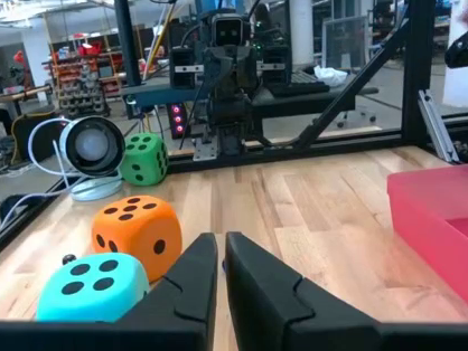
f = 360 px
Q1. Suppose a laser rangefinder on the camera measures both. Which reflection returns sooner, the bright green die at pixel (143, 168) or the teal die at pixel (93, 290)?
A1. the teal die

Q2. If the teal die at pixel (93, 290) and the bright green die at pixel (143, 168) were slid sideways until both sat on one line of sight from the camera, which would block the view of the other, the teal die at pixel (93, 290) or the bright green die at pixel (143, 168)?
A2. the teal die

